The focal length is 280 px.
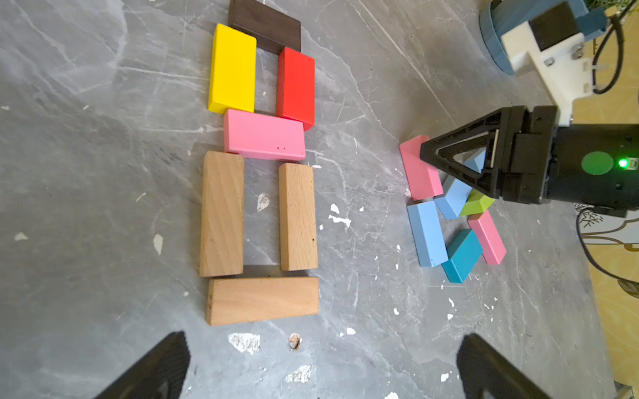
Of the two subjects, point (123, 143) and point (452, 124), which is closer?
point (123, 143)

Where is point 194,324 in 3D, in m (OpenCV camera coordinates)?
(-0.076, 0.071, 0.172)

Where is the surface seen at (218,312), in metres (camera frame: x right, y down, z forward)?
(-0.060, 0.063, 0.168)

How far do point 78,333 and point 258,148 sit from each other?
138 millimetres

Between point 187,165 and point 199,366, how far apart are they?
118mm

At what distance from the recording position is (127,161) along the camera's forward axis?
0.550 ft

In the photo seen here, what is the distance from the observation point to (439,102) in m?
0.362

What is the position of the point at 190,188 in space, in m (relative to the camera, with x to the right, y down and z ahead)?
(-0.086, -0.007, 0.184)

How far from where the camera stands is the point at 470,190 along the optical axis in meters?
0.336

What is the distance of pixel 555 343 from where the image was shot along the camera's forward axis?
1.342 ft

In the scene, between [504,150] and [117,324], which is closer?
[117,324]

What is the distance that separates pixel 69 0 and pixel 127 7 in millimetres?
30

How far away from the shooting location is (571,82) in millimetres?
211

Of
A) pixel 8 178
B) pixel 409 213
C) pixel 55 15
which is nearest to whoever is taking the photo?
pixel 8 178

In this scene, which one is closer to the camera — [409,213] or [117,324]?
[117,324]

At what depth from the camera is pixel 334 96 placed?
26.7cm

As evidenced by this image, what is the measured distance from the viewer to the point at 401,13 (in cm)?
35.3

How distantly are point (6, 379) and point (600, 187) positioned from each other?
322 mm

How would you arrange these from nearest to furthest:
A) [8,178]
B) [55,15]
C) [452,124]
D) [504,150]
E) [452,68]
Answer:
[8,178] < [55,15] < [504,150] < [452,124] < [452,68]

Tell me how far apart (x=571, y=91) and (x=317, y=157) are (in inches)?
8.02

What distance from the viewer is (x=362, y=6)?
313 mm

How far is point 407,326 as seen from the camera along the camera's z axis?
263mm

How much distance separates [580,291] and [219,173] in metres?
0.625
